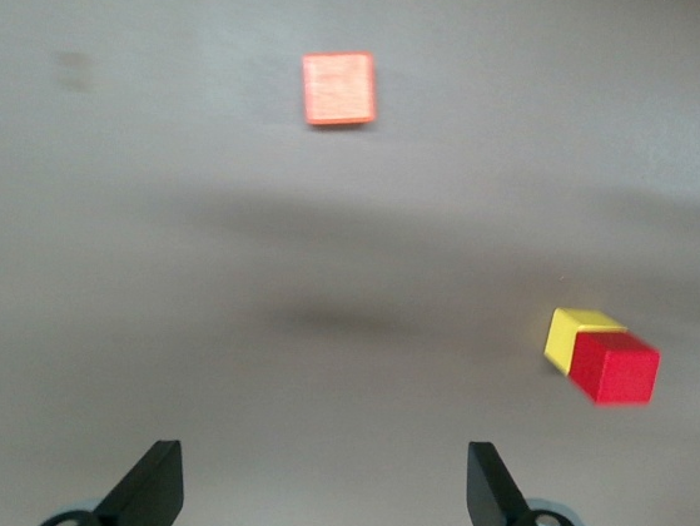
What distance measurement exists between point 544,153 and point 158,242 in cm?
35.1

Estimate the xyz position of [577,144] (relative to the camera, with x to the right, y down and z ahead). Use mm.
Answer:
(207, -107, 436)

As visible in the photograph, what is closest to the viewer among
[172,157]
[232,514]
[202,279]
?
[172,157]

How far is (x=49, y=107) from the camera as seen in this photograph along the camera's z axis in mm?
387

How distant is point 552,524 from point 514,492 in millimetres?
16

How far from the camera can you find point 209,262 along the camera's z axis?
43.3 cm

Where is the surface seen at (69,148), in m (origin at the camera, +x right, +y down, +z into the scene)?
(-0.228, -0.093, 0.397)

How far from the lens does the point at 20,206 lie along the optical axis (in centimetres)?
40.5

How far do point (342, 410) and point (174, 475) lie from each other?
352mm

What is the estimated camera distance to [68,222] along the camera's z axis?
1.352ft

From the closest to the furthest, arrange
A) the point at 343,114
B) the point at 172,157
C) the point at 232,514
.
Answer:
the point at 343,114 < the point at 172,157 < the point at 232,514

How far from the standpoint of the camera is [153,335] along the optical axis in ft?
1.461

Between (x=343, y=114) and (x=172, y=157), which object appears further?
(x=172, y=157)

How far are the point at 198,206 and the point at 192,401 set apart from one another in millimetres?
189

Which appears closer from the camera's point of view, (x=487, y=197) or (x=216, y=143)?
(x=216, y=143)

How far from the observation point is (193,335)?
44.9cm

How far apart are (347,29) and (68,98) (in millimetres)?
229

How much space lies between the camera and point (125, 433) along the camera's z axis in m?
0.469

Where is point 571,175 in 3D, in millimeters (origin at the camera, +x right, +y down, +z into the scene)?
(204, -80, 444)

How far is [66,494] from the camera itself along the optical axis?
0.480 metres

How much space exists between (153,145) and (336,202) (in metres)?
0.159

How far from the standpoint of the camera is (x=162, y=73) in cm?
38.9

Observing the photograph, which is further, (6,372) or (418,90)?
(6,372)
